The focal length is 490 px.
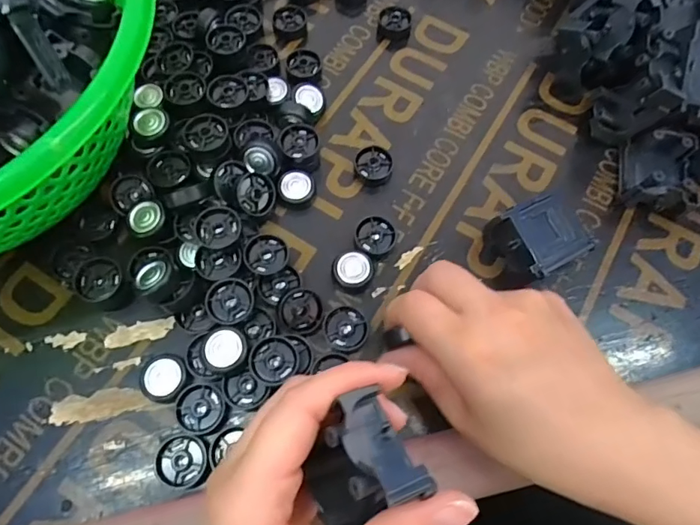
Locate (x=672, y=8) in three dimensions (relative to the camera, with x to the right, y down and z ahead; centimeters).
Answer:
(20.7, -16.3, 31.3)

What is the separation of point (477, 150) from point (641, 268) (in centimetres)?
12.1

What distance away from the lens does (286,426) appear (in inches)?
6.60

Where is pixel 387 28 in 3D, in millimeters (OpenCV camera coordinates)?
(27, -167, 348)

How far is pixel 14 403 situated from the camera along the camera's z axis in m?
0.247

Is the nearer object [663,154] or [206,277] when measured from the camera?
[206,277]

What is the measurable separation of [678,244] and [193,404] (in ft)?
0.965

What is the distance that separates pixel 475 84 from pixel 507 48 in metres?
0.042

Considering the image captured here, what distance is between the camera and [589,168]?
0.316 meters

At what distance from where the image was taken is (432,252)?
11.41 inches

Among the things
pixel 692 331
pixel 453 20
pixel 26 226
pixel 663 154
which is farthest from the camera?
pixel 453 20

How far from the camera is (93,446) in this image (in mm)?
241

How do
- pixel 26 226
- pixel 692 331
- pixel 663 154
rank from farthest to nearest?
1. pixel 663 154
2. pixel 692 331
3. pixel 26 226

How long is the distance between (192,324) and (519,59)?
0.284 metres

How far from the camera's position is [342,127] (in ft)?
1.059

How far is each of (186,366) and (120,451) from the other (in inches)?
1.98

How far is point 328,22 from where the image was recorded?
1.175 ft

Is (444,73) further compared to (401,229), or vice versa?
(444,73)

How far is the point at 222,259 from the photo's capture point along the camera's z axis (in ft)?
0.866

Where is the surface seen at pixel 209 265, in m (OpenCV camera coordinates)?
(-0.076, 0.002, 0.263)

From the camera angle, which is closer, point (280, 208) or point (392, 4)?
point (280, 208)

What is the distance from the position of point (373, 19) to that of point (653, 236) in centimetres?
24.1

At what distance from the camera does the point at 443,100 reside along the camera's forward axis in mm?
332
